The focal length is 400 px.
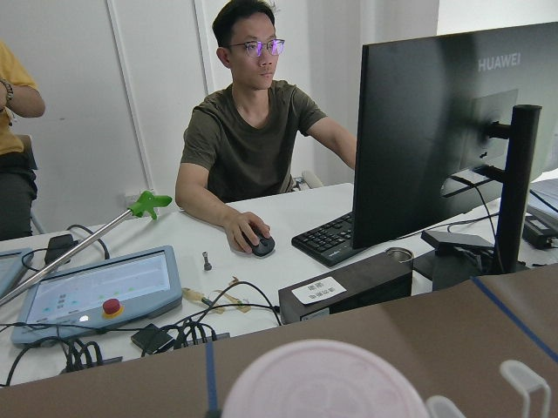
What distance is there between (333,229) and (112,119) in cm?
166.6

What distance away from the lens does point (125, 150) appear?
2.251m

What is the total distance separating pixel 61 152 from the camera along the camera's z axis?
2.174 metres

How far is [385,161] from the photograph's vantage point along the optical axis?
1.975 feet

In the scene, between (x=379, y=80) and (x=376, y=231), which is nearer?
(x=379, y=80)

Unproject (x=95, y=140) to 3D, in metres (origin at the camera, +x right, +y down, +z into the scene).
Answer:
(-1.003, -0.365, 2.190)

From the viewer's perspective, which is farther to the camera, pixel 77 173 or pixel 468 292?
pixel 77 173

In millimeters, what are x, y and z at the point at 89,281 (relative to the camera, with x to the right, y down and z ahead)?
(-393, 153, 831)

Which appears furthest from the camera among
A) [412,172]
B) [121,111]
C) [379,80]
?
[121,111]

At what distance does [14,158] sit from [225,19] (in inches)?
35.74

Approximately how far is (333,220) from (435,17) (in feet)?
3.919

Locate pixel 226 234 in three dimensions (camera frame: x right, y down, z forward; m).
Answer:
(-0.137, 0.069, 1.024)

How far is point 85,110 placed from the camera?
2119mm

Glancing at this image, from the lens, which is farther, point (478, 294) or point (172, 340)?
point (172, 340)

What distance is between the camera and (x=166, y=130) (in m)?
2.266

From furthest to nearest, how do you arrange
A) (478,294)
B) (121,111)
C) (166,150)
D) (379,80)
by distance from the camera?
(166,150), (121,111), (478,294), (379,80)

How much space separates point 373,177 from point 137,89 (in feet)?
6.144

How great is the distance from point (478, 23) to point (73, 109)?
6.530 feet

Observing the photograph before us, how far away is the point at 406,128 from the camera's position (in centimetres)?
59.3

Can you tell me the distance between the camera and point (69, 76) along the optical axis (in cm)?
204.1

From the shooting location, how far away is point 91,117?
7.030 ft

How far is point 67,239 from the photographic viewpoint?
1.031 m

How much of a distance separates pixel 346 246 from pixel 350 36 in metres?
1.764
